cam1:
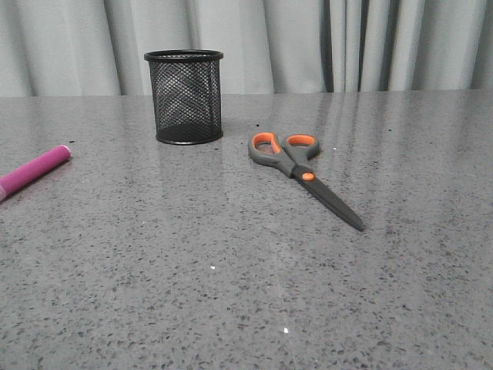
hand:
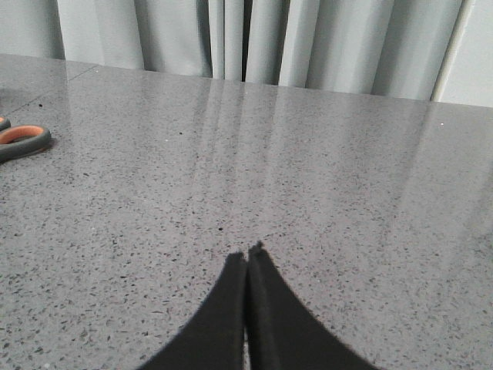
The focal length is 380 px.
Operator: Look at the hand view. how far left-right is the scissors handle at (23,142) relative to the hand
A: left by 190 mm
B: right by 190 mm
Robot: A: left by 190 mm
